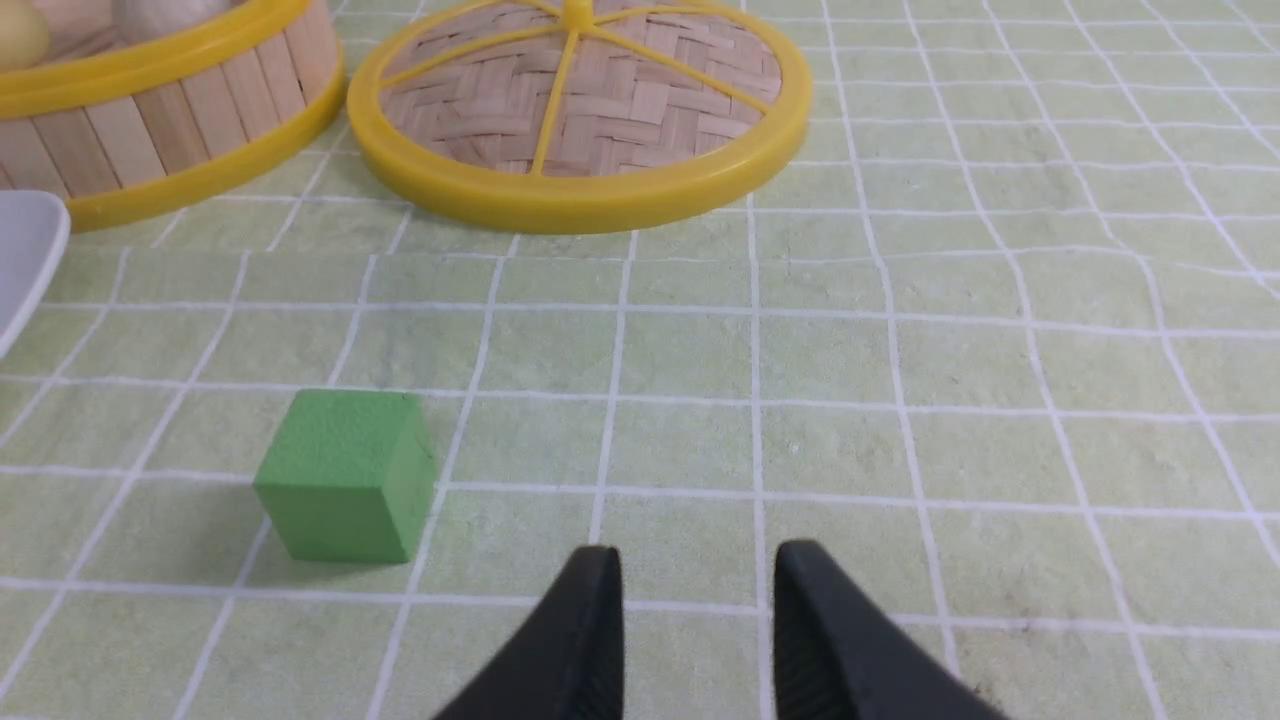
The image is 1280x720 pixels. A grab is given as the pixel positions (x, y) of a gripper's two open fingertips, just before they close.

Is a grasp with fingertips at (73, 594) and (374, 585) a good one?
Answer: No

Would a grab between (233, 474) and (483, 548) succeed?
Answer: Yes

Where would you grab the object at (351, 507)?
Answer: [[222, 501], [497, 499]]

